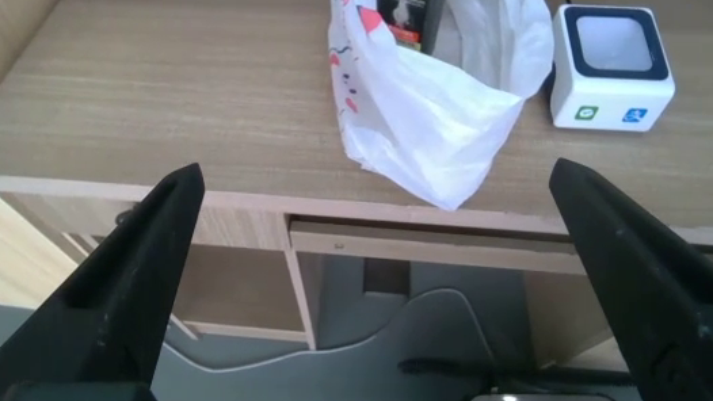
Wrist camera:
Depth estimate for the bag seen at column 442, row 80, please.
29.0 centimetres
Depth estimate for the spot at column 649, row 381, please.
9.3 centimetres
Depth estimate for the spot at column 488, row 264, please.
49.0 centimetres
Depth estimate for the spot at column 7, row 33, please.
45.2 centimetres
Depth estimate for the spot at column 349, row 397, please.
90.5 centimetres
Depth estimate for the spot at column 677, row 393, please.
8.6 centimetres
